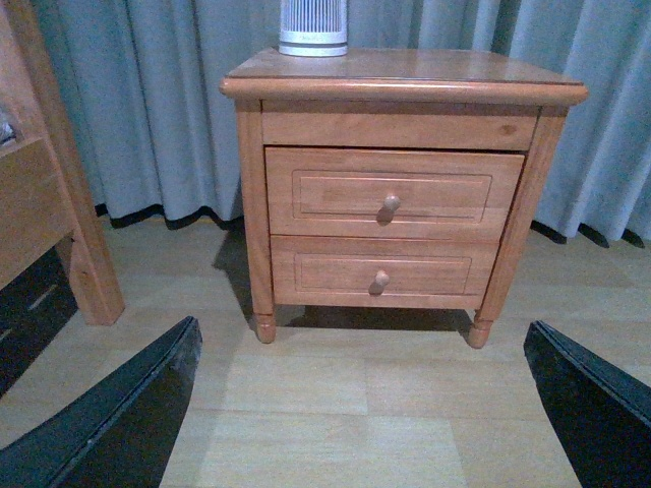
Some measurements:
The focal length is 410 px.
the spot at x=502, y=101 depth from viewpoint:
50.9 cm.
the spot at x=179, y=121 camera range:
97.6 cm.
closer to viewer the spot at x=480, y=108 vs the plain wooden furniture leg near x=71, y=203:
The spot at x=480, y=108.
